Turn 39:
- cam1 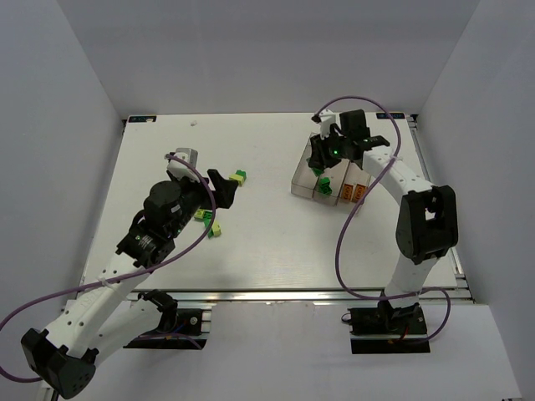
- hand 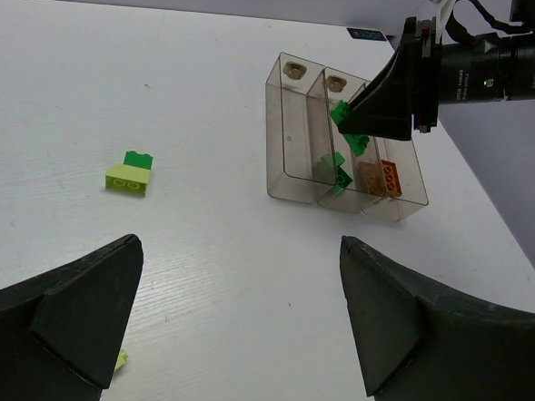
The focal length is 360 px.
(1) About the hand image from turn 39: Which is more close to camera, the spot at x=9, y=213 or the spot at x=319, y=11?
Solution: The spot at x=9, y=213 is closer.
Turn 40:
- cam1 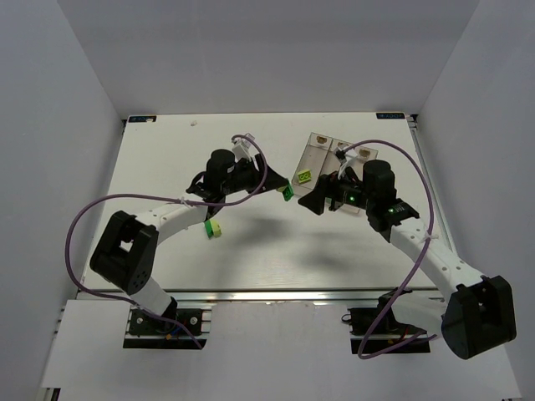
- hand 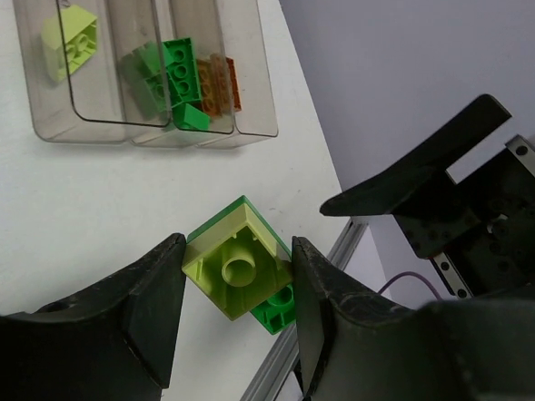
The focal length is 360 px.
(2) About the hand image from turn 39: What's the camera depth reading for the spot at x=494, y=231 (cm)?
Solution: Looks like 66.6 centimetres.
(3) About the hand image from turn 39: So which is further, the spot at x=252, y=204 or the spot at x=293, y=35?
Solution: The spot at x=293, y=35, I'd say.
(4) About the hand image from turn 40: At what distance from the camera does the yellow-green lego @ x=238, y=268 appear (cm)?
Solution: It's 14.2 centimetres away.
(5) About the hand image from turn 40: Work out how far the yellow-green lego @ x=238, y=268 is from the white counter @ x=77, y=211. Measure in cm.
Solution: Roughly 18.3 centimetres in a straight line.
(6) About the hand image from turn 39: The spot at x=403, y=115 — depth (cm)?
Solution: The spot at x=403, y=115 sits about 36.4 centimetres away.
